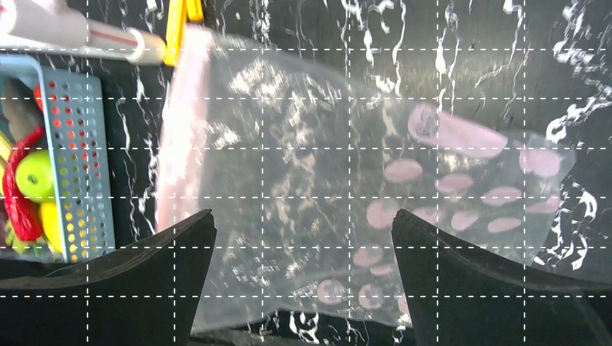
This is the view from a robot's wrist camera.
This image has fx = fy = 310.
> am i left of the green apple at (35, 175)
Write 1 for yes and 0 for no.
0
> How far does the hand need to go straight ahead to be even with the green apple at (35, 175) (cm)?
18.1
